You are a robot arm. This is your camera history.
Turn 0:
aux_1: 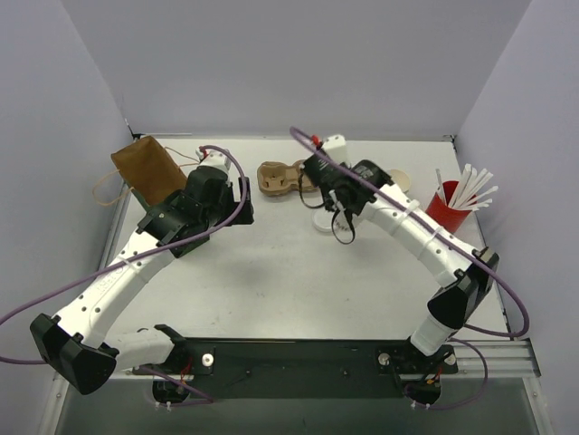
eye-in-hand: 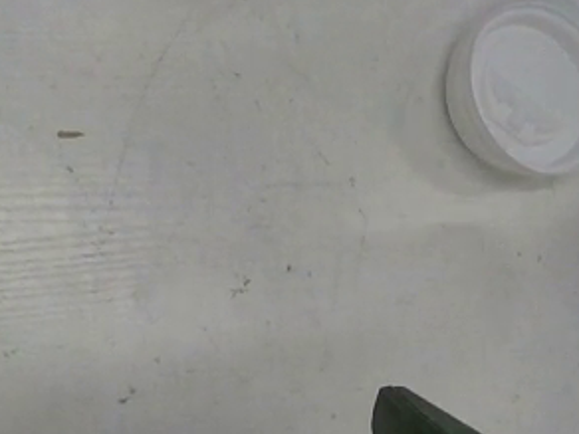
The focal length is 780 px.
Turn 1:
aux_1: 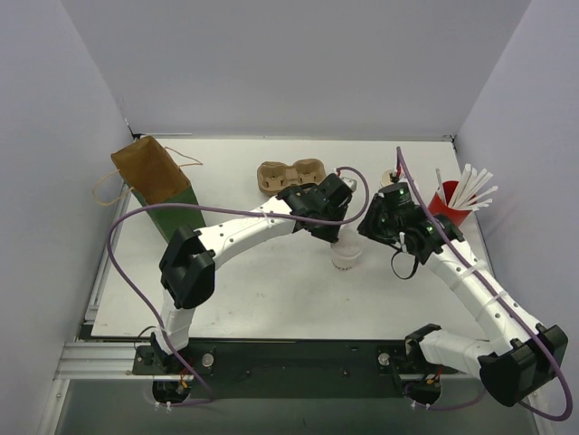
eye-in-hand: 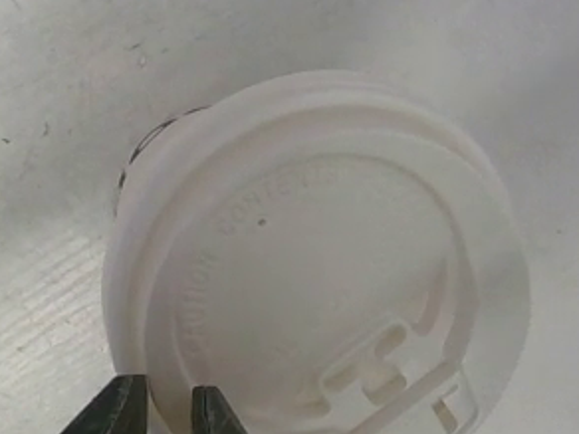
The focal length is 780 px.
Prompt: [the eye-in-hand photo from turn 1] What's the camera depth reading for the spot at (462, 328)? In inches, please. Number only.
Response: 6

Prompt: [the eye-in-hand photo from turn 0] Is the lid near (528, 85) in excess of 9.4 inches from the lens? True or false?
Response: True.

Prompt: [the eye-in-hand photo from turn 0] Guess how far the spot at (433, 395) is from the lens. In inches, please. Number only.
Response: 16

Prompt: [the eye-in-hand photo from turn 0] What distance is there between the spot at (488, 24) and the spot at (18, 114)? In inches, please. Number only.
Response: 9

